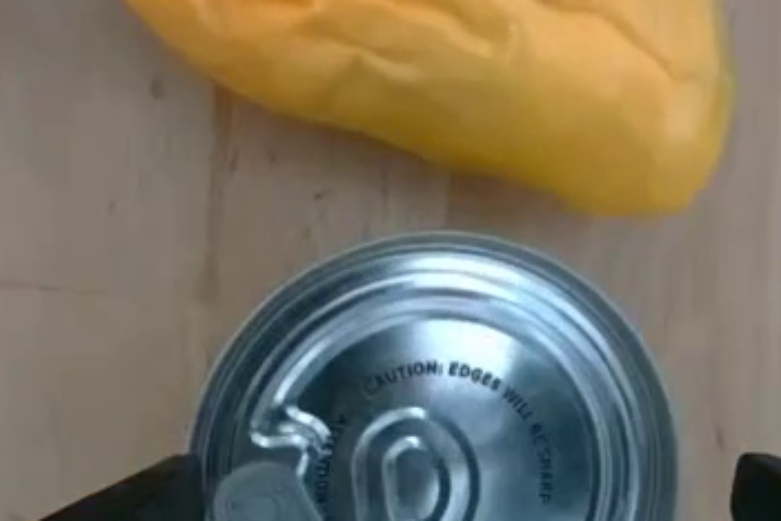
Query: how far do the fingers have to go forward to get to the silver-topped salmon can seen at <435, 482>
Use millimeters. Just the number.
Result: 13
